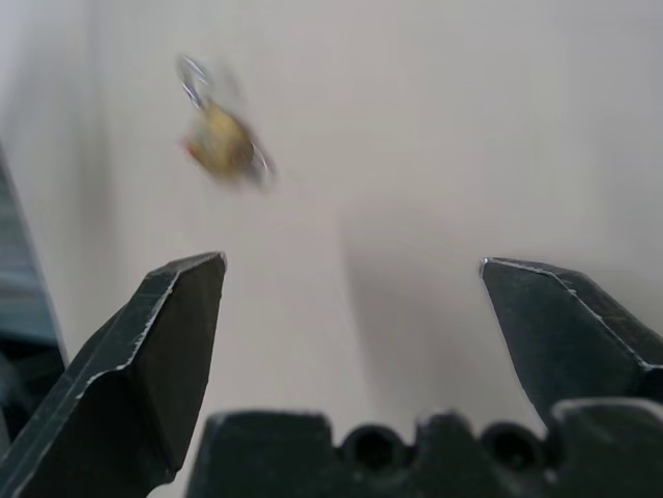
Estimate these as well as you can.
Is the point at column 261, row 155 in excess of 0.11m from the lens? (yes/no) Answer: yes
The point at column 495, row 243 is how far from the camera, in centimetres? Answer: 10.3cm
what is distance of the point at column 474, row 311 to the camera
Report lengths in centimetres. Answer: 10.3cm
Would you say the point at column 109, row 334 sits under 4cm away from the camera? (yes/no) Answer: no
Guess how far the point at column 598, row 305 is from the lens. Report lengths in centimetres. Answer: 6.8cm
